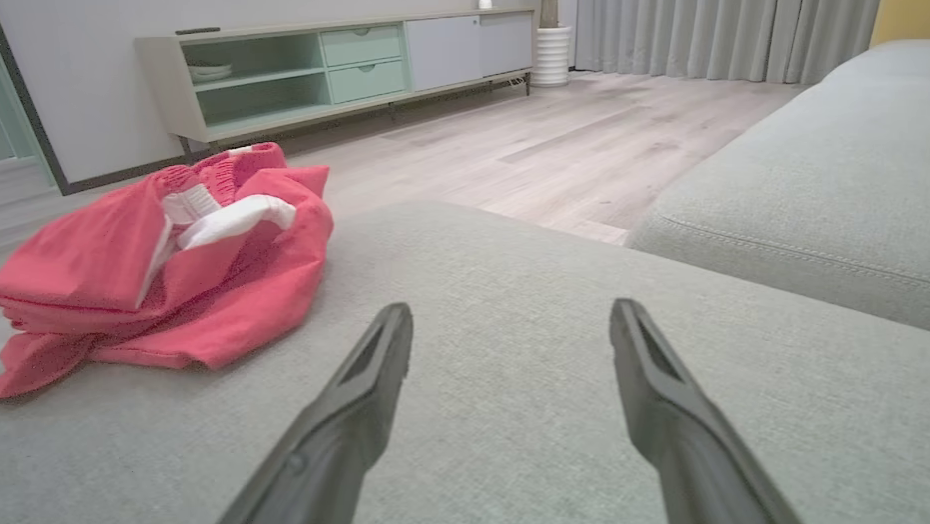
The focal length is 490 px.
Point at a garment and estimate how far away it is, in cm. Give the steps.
Position in the image: (163, 280)
Edges: (139, 182), (165, 366)
Span in the image = √((165 − 139)² + (366 − 182)²) = 186 px
Actual span ≈ 11.0 cm
Depth = focal length × actual span / span in the image = 490 × 11.0 / 186 = 29.0 cm
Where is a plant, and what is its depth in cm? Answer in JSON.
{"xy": [548, 18], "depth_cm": 331.4}
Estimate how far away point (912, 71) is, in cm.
118.8
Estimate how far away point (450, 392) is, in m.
0.245
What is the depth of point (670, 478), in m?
0.076
